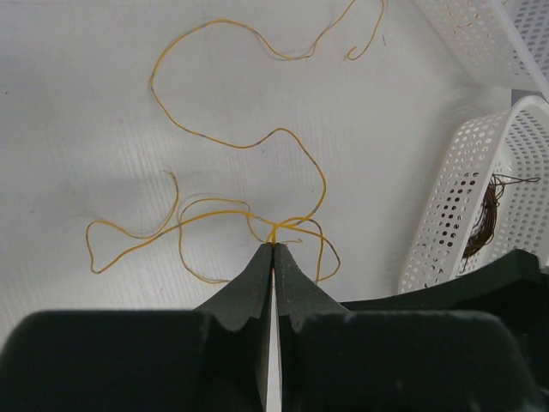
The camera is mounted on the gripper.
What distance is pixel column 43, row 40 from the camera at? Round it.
I'd estimate 23 cm.

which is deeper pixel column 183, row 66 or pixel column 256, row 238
I think pixel column 256, row 238.

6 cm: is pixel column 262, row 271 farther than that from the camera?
Yes

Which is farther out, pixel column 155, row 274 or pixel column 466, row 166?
Pixel column 466, row 166 is deeper.

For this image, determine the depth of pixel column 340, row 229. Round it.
Depth: 40 cm.

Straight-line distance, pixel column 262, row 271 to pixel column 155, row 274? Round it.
Roughly 22 cm in a straight line.

